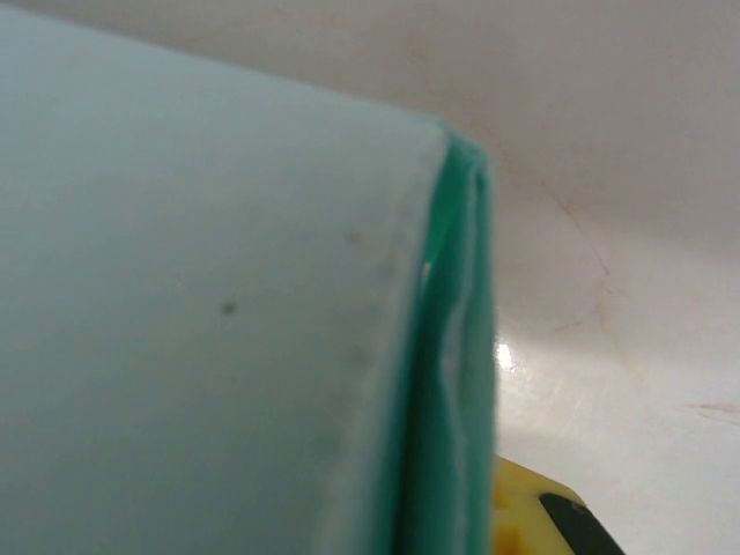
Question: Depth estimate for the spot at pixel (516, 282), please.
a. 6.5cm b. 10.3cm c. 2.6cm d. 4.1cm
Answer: b

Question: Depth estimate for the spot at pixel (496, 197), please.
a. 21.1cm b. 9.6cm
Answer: b

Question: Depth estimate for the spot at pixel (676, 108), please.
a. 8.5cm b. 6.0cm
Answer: a

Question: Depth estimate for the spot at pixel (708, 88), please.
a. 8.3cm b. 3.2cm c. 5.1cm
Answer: a

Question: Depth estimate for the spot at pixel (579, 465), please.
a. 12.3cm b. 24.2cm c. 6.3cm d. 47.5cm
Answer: a

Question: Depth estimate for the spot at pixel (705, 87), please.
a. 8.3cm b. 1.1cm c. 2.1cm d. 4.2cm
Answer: a

